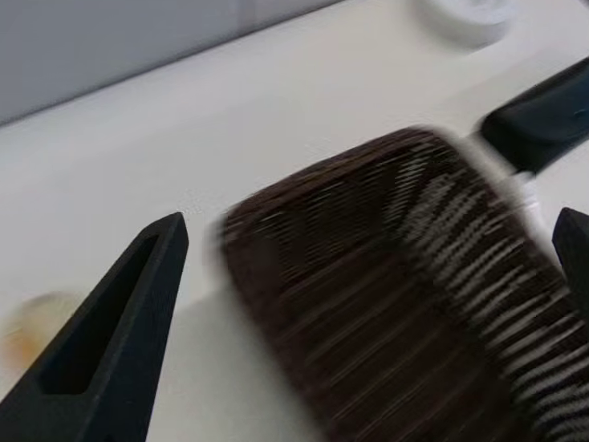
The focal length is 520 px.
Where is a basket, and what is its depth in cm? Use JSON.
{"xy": [404, 291], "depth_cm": 42.0}
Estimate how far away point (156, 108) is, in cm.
47.0
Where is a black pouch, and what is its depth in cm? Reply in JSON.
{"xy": [564, 111], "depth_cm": 49.8}
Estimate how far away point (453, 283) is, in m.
0.406
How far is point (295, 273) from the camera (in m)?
0.398
